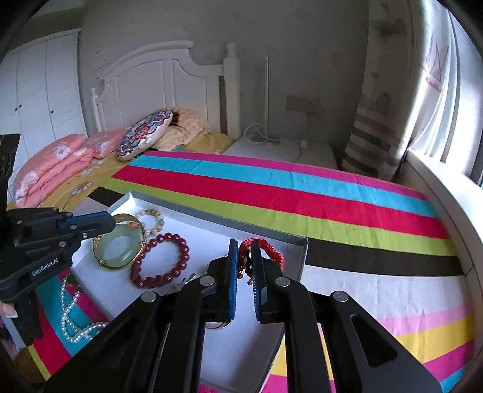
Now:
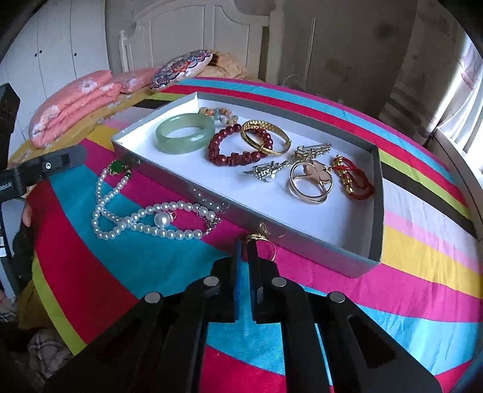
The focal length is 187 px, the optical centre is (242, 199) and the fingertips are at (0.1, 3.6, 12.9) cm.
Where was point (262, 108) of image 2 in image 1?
[186, 209]
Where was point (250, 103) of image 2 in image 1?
[176, 203]
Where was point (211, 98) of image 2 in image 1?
[143, 198]
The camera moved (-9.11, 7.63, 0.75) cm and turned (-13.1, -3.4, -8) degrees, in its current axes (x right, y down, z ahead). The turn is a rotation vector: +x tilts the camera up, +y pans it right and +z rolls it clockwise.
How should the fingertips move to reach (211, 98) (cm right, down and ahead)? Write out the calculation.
Same point in image 1: (143, 198)
Lens distortion: too large to triangulate
Estimated depth: about 26.8 cm
Right of the camera: about -5.0 cm
Down from the camera: about -16.4 cm
Offset = (right, down, depth) - fingertips = (-5.0, -16.4, 26.8) - (0.1, 3.6, 12.9) = (-5.1, -20.0, 13.9) cm
Is that point where the fingertips would close? no
